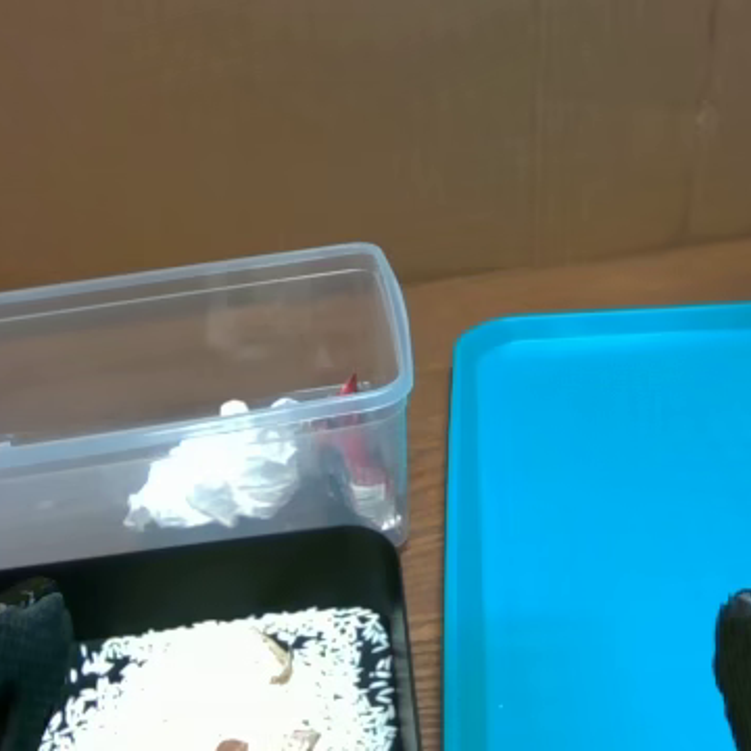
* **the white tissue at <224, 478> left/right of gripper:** Left.
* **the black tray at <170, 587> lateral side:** Left.
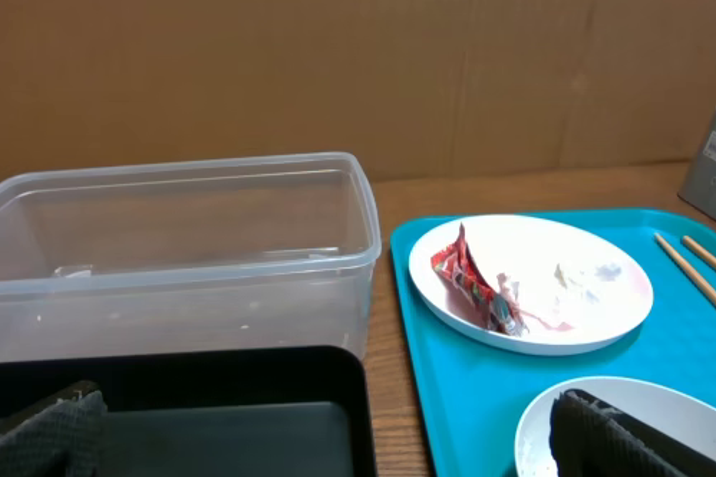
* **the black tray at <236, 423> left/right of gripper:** Left.
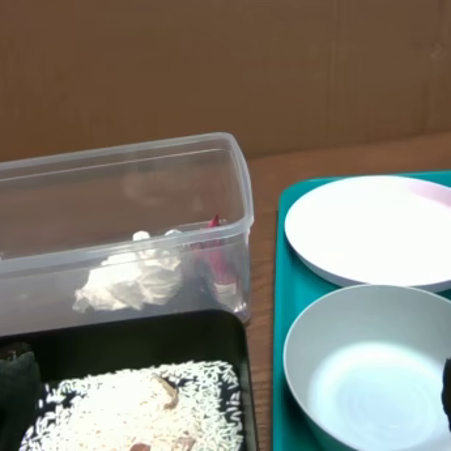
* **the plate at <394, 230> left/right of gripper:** Right.
